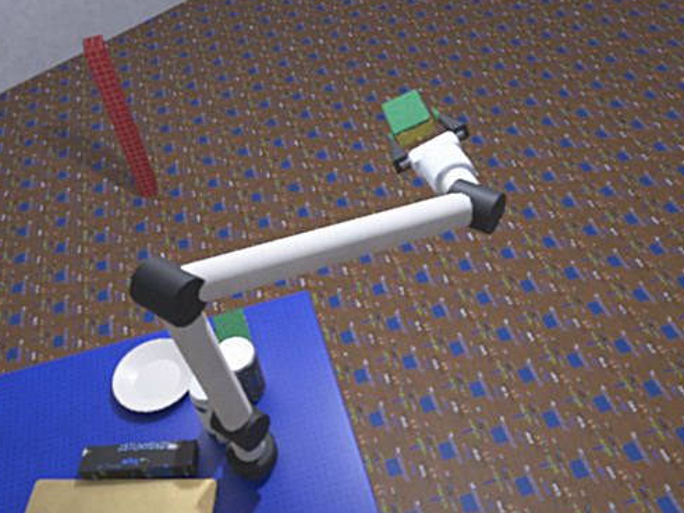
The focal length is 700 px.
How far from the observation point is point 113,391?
131.4 cm

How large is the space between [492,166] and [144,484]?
2087 mm

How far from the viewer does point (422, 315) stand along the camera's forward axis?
2.387 meters

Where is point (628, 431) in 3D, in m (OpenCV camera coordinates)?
(0.818, 0.498, 2.035)

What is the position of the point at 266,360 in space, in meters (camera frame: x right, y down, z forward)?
(-0.143, 0.196, 1.328)

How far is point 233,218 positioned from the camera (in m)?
2.813

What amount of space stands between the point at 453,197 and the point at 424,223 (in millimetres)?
69

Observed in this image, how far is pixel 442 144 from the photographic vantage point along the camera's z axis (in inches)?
43.44

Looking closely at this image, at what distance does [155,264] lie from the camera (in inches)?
32.86

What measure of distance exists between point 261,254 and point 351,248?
4.87 inches

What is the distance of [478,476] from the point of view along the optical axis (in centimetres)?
198.7

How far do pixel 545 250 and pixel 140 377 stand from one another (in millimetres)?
1662

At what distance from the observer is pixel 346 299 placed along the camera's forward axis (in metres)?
2.469

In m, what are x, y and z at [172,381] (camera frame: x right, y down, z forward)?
(-0.319, 0.233, 1.311)

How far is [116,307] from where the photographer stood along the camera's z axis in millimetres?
2547

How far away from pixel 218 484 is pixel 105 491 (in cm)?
18.9

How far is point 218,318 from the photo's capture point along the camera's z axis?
137.1 centimetres

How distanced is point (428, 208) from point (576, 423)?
134.5cm
